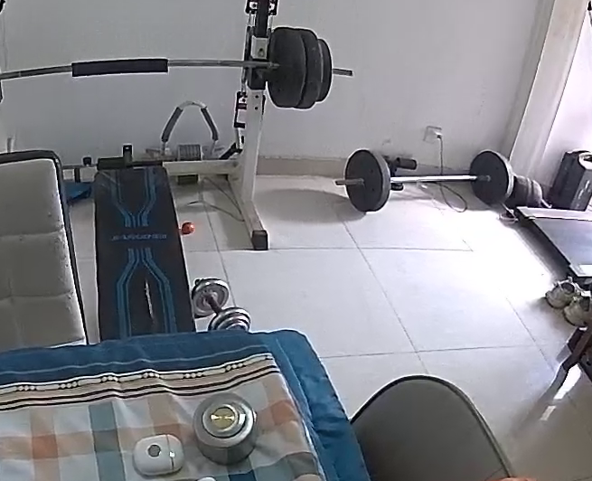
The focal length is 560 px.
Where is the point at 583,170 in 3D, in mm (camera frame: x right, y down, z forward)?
(1665, -500, 2917)

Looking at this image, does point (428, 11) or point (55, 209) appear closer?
point (55, 209)

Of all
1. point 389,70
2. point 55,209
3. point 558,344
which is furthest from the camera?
point 389,70

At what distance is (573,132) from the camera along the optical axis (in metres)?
2.93

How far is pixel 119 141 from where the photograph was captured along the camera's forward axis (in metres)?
2.28

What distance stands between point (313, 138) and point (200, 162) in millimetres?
575

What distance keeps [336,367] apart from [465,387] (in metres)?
0.46

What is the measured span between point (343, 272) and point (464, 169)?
127.2cm

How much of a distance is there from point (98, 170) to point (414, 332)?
1.35 meters

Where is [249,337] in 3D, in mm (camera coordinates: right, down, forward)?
(-61, 127, 718)

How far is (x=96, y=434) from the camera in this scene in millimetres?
563

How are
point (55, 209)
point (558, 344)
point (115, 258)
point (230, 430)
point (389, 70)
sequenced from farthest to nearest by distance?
point (389, 70)
point (558, 344)
point (115, 258)
point (55, 209)
point (230, 430)

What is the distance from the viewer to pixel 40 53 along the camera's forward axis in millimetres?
2018

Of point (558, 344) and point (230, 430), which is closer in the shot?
point (230, 430)

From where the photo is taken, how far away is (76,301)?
103.1cm

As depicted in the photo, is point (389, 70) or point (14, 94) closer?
point (14, 94)

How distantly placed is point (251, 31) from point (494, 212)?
5.238ft

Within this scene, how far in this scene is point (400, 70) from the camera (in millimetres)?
2557

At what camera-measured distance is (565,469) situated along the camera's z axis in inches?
62.28

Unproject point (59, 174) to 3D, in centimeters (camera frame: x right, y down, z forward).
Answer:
(-40.4, -13.0, 91.8)

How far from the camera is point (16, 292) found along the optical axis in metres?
0.97

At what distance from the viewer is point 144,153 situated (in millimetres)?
2325

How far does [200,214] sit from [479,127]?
1.59 metres
